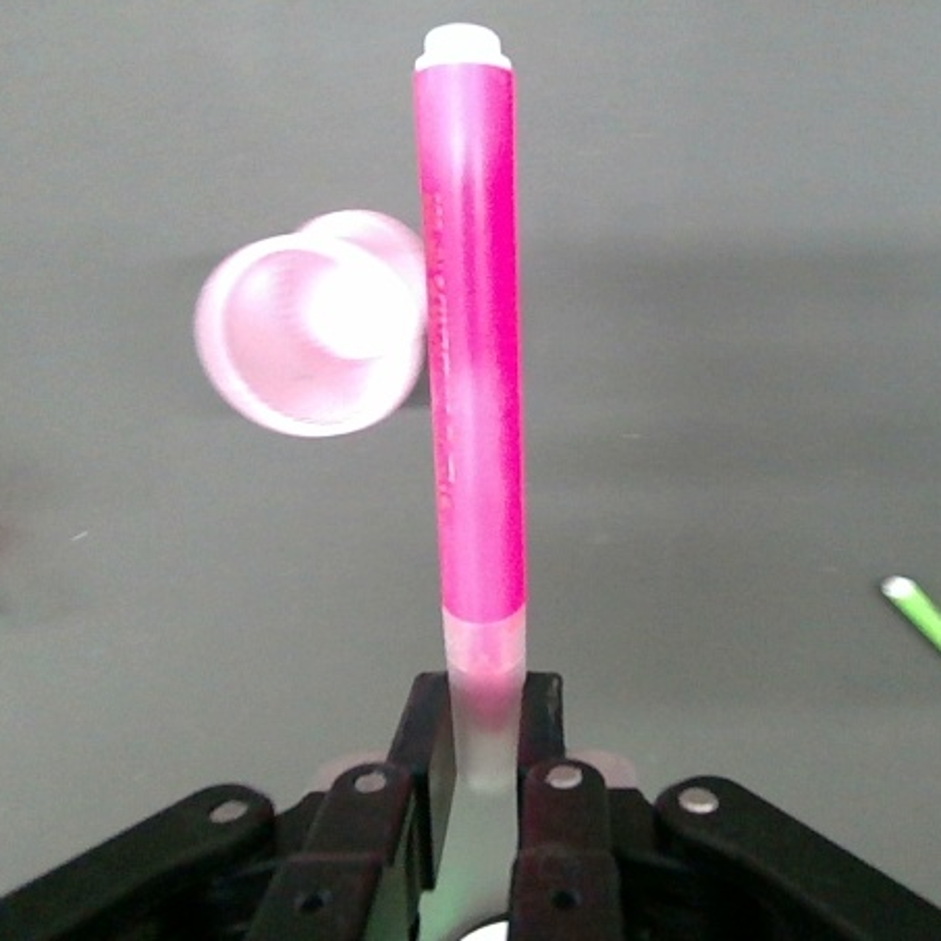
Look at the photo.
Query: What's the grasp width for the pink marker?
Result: I'd say 1.4 cm.
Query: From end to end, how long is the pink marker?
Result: It comes to about 11.3 cm.
